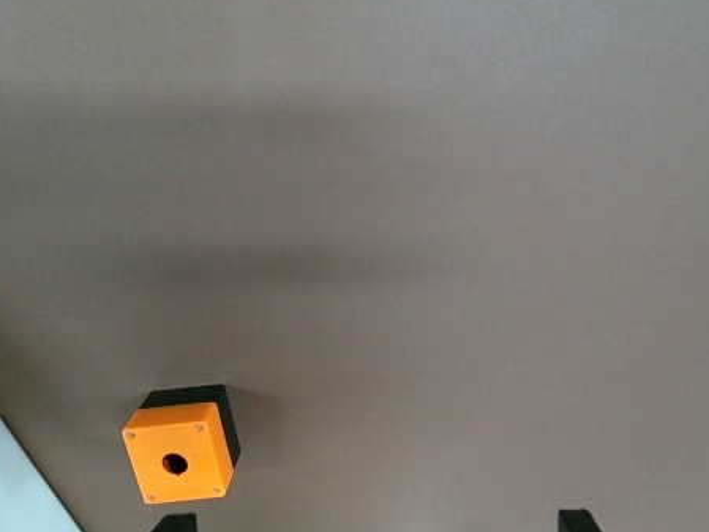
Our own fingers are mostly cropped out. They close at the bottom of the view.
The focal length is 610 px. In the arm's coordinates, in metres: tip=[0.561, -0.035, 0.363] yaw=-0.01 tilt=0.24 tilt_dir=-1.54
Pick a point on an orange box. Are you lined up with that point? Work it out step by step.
Orange box: pixel (182, 444)
Spot straight below the gripper: (397, 214)
Error right in the picture ≈ -0.182 m
Error up in the picture ≈ -0.179 m
Picture right, in the arm's axes = (cos(yaw), sin(yaw)) = (cos(-0.01), sin(-0.01)) = (1.000, -0.010)
Picture up, in the arm's axes = (-sin(yaw), cos(yaw)) = (0.010, 1.000)
Move = error right × picture right + error up × picture up = -0.182 × (1.000, -0.010) + (-0.179) × (0.010, 1.000) = (-0.184, -0.177) m
New position = tip + move = (0.561, -0.035) + (-0.184, -0.177) = (0.377, -0.212) m
Length of the move = √((-0.184)² + (-0.177)²) = 0.255 m
Lined up (within 0.02 m)? 0.255 ≥ 0.02, so no
